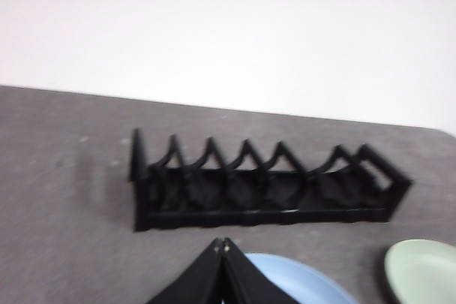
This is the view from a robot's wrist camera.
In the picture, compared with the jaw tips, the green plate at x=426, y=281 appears lower.
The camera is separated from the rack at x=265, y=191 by 44.5 cm.
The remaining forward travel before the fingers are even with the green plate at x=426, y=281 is 25.1 cm.
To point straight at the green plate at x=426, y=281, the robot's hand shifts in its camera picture down.
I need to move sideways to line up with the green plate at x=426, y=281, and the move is 26.3 cm to the right.
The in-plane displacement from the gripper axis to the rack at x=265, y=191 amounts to 5.7 cm to the right and 9.8 cm down.
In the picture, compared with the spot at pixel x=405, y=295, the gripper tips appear higher.
